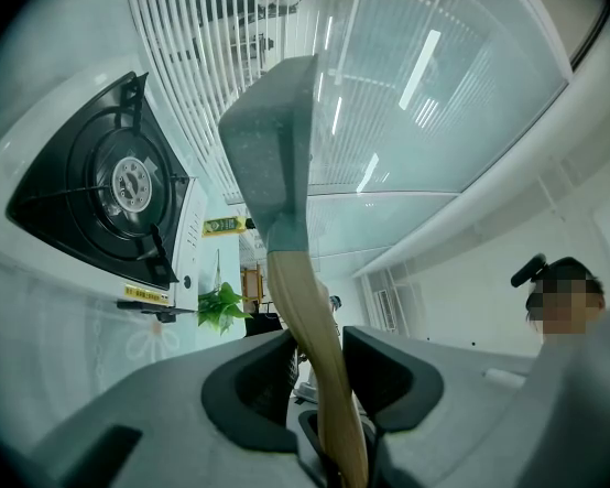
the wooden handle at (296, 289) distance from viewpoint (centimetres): 9
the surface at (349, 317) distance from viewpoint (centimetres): 360
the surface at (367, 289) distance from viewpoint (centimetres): 356
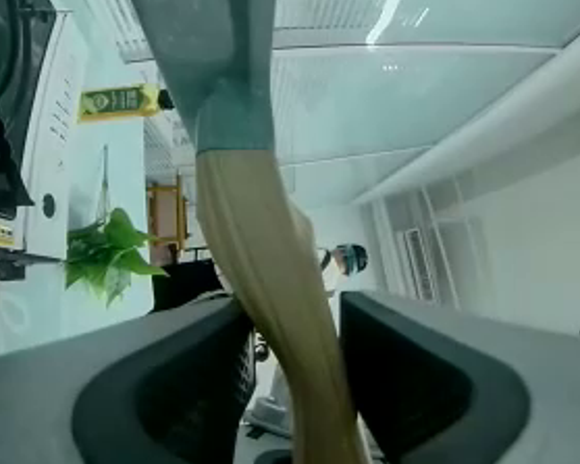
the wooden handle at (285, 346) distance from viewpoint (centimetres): 10
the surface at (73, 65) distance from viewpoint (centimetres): 27
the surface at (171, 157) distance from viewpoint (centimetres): 138
